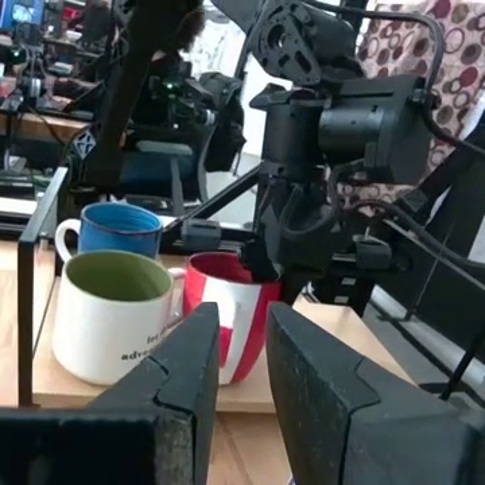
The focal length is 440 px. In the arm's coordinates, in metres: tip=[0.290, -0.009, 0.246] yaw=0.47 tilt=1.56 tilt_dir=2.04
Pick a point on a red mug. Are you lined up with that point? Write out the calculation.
Red mug: at (231, 330)
Spot straight below the gripper: below the image
Error right in the image ~ 0.035 m
Error up in the image ~ 0.217 m
Image right, in the arm's axes = (cos(yaw), sin(yaw)) = (cos(0.47), sin(0.47)) = (0.892, 0.453)
Image up, in the arm's axes = (-sin(yaw), cos(yaw)) = (-0.453, 0.892)
Move = error right * image right + error up * image up = 0.035 * (0.892, 0.453) + 0.217 * (-0.453, 0.892) = (-0.067, 0.209) m
New position = tip + move = (0.290, -0.009) + (-0.067, 0.209) = (0.223, 0.200) m
Distance to move = sqrt((-0.067)**2 + 0.209**2) = 0.219 m
Lined up (within 0.02 m)? 0.219 >= 0.02, so no
